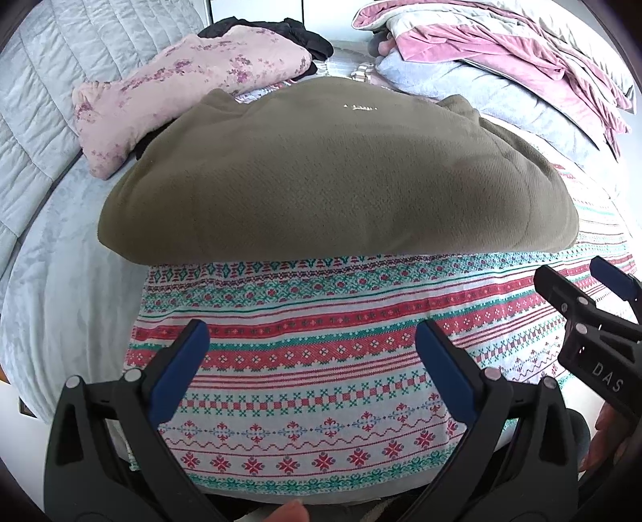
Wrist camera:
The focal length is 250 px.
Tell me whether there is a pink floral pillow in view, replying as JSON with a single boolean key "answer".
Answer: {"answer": true}
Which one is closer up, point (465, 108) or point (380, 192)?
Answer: Point (380, 192)
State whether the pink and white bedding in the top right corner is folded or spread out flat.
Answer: folded
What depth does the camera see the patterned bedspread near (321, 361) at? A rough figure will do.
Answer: ~196 mm
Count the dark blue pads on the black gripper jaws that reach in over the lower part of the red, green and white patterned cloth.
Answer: two
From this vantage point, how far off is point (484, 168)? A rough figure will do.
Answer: ~170 mm
